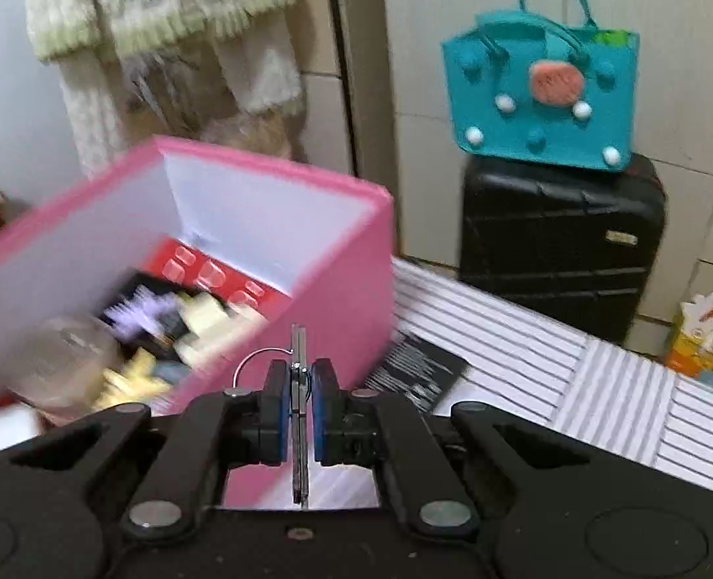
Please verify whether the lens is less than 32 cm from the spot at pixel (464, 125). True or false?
false
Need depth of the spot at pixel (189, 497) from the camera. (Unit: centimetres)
6.0 cm
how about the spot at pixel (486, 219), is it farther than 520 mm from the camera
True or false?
true
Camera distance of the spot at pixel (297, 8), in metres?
1.049 m
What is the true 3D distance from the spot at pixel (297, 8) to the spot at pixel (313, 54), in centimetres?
12.6 cm
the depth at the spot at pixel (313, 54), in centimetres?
112.2 cm
